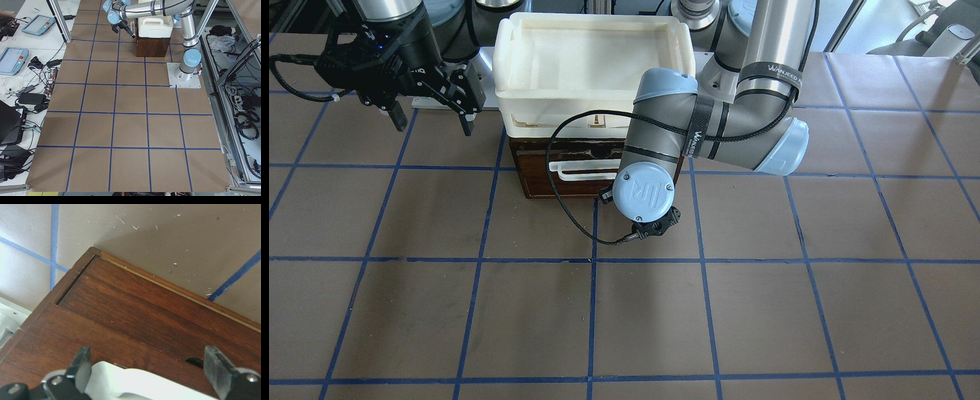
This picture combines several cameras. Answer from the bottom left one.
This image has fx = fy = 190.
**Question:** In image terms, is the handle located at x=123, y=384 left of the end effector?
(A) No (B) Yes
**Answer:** B

